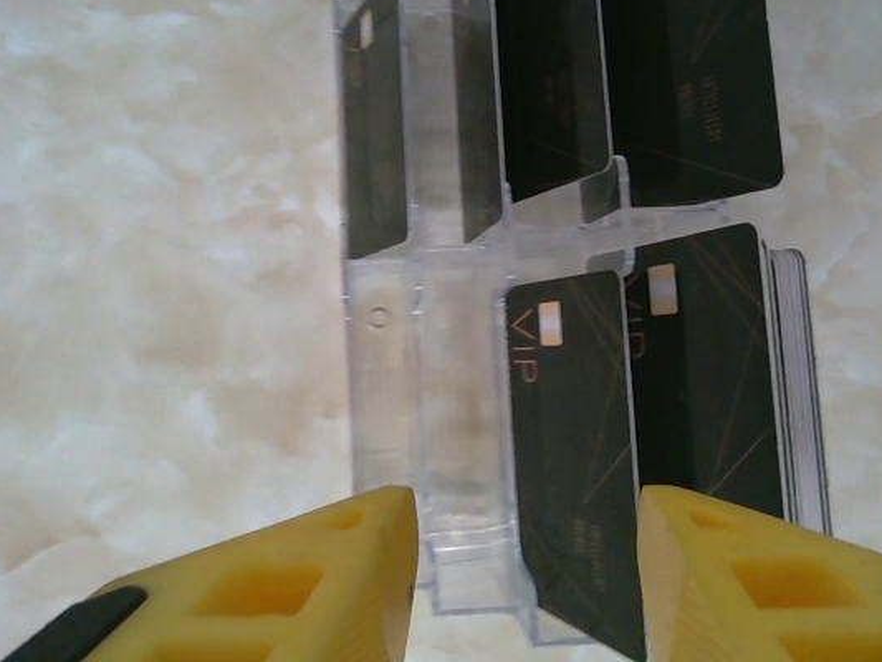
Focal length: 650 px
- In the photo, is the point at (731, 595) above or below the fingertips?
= Below
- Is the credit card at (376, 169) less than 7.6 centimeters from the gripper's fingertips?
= No
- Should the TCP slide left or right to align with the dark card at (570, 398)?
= right
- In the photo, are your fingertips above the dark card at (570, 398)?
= No
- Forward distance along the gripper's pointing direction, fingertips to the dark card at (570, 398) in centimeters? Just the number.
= 6.2
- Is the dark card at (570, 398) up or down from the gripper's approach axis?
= down
